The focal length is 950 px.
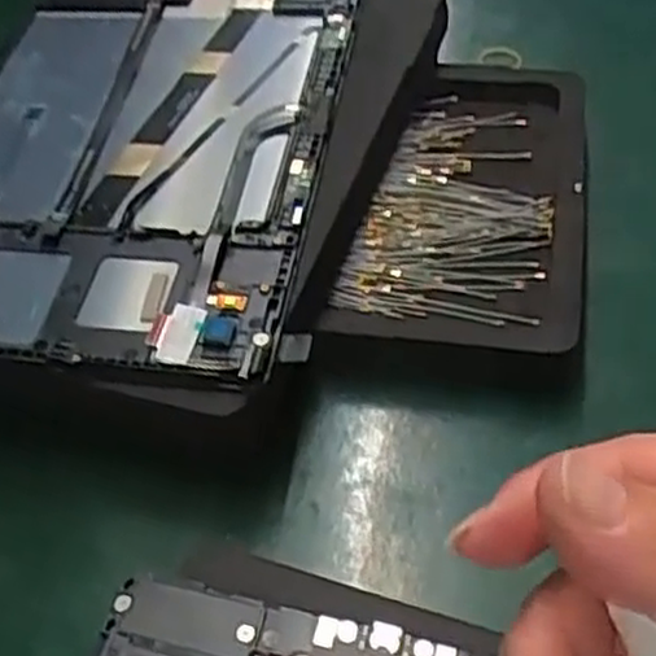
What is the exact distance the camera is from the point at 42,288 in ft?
1.011

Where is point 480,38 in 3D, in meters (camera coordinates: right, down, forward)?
(0.074, -0.141, 0.469)

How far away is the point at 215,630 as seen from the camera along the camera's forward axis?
0.811 feet

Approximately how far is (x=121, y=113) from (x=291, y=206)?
0.093m

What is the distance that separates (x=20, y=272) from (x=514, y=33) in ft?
0.929

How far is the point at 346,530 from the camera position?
0.973ft

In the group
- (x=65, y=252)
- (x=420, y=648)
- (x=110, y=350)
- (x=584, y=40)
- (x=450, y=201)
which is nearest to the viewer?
(x=420, y=648)

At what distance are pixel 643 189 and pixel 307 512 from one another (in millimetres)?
194

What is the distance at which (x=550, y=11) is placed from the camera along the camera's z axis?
1.610ft

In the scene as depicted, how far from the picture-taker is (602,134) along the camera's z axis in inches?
15.74

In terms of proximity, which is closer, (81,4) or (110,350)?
(110,350)

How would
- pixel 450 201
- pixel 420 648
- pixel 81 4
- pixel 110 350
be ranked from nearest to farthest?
pixel 420 648, pixel 110 350, pixel 450 201, pixel 81 4

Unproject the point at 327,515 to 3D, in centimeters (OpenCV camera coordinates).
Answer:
(0.0, 6.0, 30.0)

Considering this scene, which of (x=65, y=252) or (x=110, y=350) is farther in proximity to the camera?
(x=65, y=252)

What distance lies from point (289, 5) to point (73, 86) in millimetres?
101

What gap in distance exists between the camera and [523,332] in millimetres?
322

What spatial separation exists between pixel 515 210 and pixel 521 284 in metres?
0.035

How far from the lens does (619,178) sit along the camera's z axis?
0.387 m

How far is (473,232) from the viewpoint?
359mm

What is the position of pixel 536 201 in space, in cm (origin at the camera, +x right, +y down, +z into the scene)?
(7.8, -4.7, 36.2)

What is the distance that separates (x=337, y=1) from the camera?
0.404m

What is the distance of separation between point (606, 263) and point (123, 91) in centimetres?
20.0

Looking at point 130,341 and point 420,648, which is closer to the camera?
point 420,648
